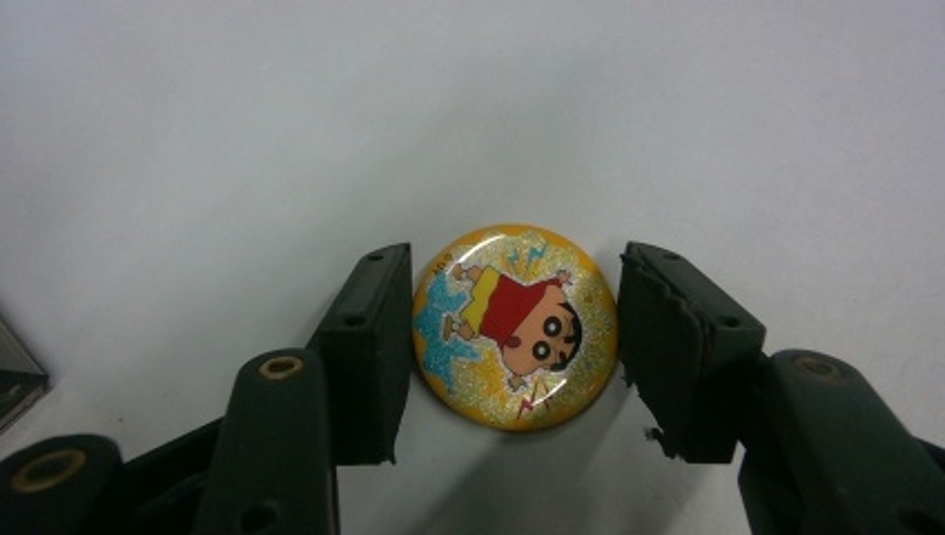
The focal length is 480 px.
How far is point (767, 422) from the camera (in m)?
0.06
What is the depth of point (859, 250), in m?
0.11
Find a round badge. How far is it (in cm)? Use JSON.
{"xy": [513, 299], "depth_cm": 9.2}
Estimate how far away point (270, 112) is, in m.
0.13
